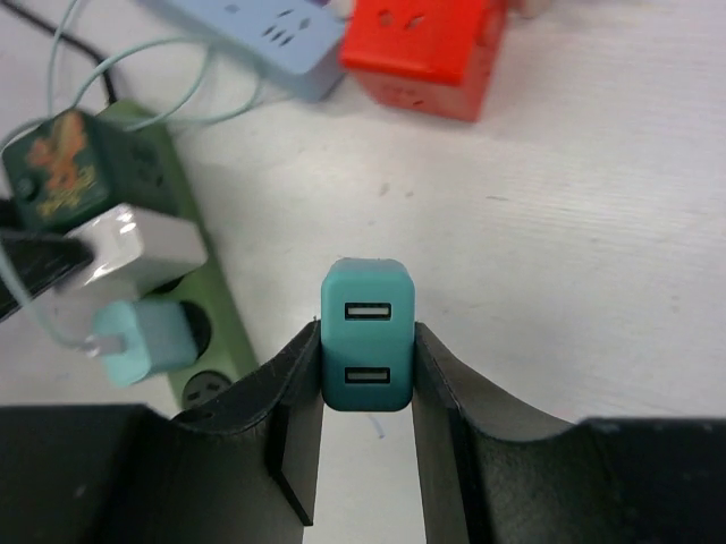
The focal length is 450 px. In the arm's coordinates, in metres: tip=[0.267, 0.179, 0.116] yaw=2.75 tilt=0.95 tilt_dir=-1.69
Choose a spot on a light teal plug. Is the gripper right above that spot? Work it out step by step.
Light teal plug: pixel (366, 294)
Spot straight below the gripper: (367, 332)
Gap right in the image ~ 0.010 m
Gap up in the image ~ 0.013 m
Image right, in the arm's axes = (cos(yaw), sin(yaw)) = (cos(2.75), sin(2.75)) = (-0.924, 0.382)
Image up, in the arm's axes = (-sin(yaw), cos(yaw)) = (-0.382, -0.924)
Move = gap right * image right + gap up * image up = 0.010 * (-0.924, 0.382) + 0.013 * (-0.382, -0.924) = (-0.014, -0.008) m
New position = tip + move = (0.267, 0.179) + (-0.014, -0.008) = (0.253, 0.171) m
Length of the move = sqrt((-0.014)**2 + (-0.008)**2) = 0.016 m
Lined up (within 0.02 m)? 0.016 < 0.02, so yes
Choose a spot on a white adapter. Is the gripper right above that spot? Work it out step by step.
White adapter: pixel (144, 248)
Spot straight below the gripper: (367, 332)
Gap right in the image ~ -0.121 m
Gap up in the image ~ 0.033 m
Image right, in the arm's axes = (cos(yaw), sin(yaw)) = (cos(2.75), sin(2.75)) = (-0.924, 0.382)
Image up, in the arm's axes = (-sin(yaw), cos(yaw)) = (-0.382, -0.924)
Move = gap right * image right + gap up * image up = -0.121 * (-0.924, 0.382) + 0.033 * (-0.382, -0.924) = (0.099, -0.077) m
New position = tip + move = (0.267, 0.179) + (0.099, -0.077) = (0.366, 0.102) m
Length of the move = sqrt(0.099**2 + (-0.077)**2) = 0.125 m
Lined up (within 0.02 m)? 0.125 >= 0.02, so no
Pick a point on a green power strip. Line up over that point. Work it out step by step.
Green power strip: pixel (228, 359)
Spot straight below the gripper: (367, 332)
Gap right in the image ~ -0.118 m
Gap up in the image ~ -0.027 m
Image right, in the arm's axes = (cos(yaw), sin(yaw)) = (cos(2.75), sin(2.75)) = (-0.924, 0.382)
Image up, in the arm's axes = (-sin(yaw), cos(yaw)) = (-0.382, -0.924)
Move = gap right * image right + gap up * image up = -0.118 * (-0.924, 0.382) + (-0.027) * (-0.382, -0.924) = (0.119, -0.020) m
New position = tip + move = (0.267, 0.179) + (0.119, -0.020) = (0.386, 0.159) m
Length of the move = sqrt(0.119**2 + (-0.020)**2) = 0.121 m
Already lined up (within 0.02 m)? 0.121 >= 0.02, so no
